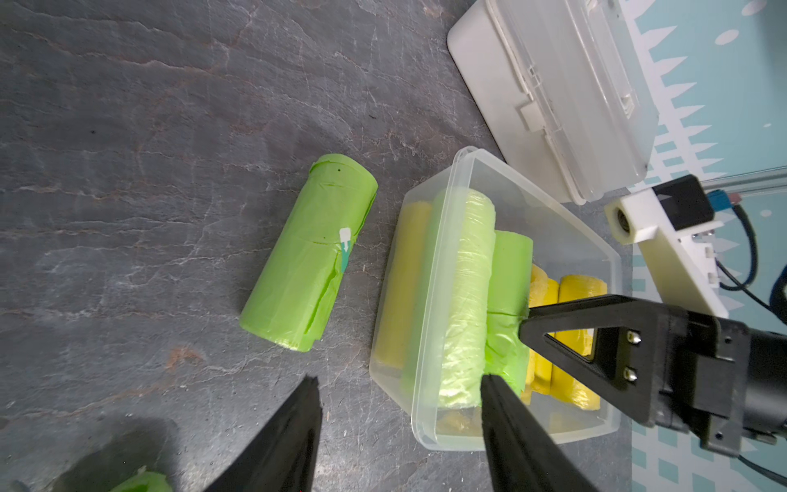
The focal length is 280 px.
Operator: distance left right from fingers to the green roll at [285, 315] (m)?
Robot: 0.066 to the left
Operator: Is the storage box at [545, 57] positioned to the left or right of the gripper in this frame?
Robot: right
Operator: Up or down, going by the wrist camera, to point the end effector at the storage box at [545, 57]?
Robot: up
Operator: Teleop check — nudging the hand 0.08 m forward, would it still be short of the green roll at [285, 315]? Write 1 for yes and 0 for no.
Robot: 0
